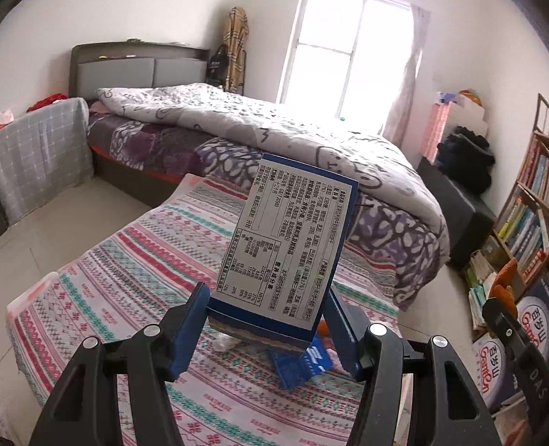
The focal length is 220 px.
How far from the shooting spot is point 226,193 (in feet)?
2.02

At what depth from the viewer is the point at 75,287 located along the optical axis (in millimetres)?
271

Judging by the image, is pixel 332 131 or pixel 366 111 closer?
pixel 332 131

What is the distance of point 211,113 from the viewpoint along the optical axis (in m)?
0.77

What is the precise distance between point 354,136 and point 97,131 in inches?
57.78

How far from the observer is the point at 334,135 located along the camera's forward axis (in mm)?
1106

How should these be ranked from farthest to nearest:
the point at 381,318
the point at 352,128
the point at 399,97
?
the point at 399,97 → the point at 352,128 → the point at 381,318

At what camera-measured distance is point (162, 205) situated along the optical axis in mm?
527

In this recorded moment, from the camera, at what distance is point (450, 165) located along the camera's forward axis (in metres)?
1.28

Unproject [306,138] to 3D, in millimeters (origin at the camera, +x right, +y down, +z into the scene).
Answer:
(105, -274, 685)

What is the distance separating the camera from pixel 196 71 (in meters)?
1.84

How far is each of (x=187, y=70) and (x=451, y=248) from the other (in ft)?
8.55

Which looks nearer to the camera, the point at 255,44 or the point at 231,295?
the point at 231,295

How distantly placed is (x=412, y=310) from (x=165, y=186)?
109.9 cm

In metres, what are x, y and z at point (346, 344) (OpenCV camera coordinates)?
(0.029, 0.048, 0.077)

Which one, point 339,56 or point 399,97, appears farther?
point 339,56

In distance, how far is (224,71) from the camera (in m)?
2.04

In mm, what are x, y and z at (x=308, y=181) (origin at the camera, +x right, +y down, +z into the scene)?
(18, -23, 119)

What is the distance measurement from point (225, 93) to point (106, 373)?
226.7 centimetres

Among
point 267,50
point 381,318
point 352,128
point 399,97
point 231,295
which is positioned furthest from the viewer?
point 267,50

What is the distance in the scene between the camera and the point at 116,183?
974 mm

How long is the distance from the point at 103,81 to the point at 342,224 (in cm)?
184.1

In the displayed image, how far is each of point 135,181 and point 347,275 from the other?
945 mm
